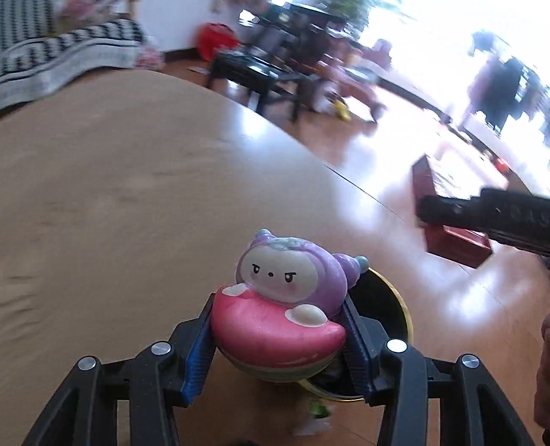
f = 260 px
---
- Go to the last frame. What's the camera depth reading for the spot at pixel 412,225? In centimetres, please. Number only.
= 101.5
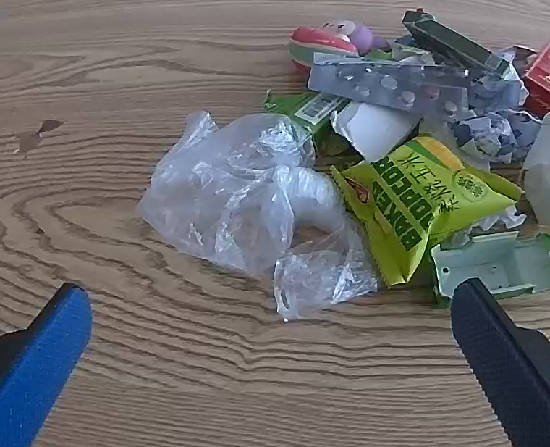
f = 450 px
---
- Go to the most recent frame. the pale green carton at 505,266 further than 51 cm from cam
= no
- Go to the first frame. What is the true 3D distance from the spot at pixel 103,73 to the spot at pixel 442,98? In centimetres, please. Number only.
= 333.5
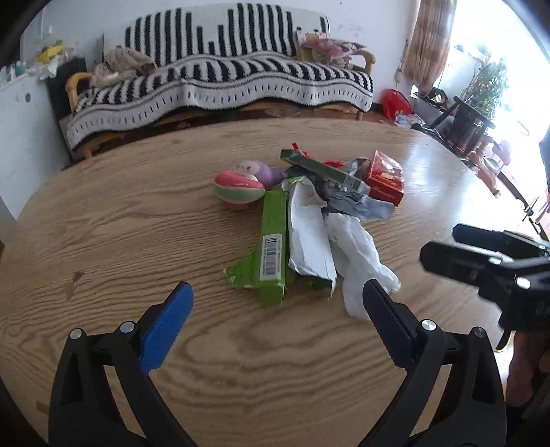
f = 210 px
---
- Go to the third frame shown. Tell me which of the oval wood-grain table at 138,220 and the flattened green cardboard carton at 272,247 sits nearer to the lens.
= flattened green cardboard carton
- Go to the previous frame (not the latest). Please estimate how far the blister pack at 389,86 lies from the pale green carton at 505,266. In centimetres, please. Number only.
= 13.4
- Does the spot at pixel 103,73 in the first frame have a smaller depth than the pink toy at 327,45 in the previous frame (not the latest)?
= no
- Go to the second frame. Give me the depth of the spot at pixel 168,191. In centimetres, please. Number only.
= 22.8
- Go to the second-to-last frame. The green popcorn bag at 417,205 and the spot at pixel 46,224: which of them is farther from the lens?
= spot at pixel 46,224
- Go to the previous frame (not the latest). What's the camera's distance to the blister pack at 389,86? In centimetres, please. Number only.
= 27.0
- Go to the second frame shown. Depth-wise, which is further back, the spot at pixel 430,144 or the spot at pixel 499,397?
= spot at pixel 430,144
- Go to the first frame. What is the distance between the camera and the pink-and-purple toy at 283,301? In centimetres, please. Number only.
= 9.9
